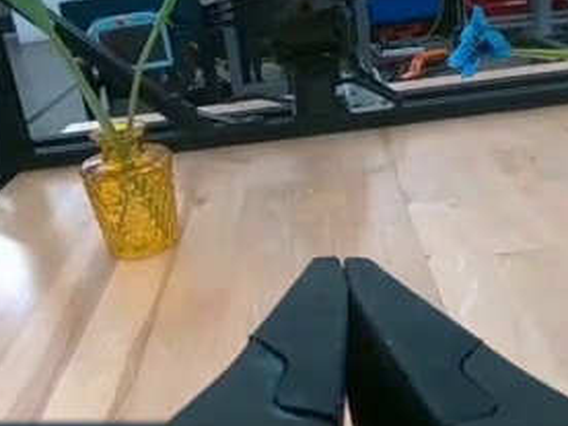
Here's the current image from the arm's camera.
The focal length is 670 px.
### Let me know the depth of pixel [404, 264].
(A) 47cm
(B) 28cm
A

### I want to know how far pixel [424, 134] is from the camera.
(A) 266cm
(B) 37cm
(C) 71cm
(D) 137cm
C

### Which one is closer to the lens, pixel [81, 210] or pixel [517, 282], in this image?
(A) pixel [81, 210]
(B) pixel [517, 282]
B

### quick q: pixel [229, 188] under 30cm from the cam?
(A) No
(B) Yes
A

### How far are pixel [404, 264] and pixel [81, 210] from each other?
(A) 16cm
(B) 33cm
B

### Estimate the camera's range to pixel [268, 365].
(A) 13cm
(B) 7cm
B

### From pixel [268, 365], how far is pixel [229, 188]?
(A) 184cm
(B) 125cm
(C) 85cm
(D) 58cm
D

